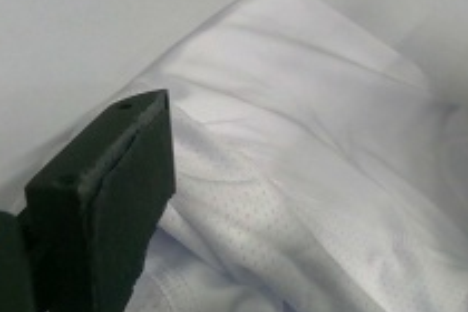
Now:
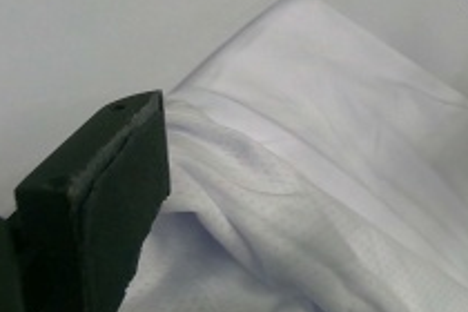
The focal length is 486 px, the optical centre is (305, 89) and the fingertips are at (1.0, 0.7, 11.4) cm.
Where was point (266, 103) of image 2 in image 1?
[233, 87]
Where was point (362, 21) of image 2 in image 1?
[333, 2]
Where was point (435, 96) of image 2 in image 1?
[402, 73]
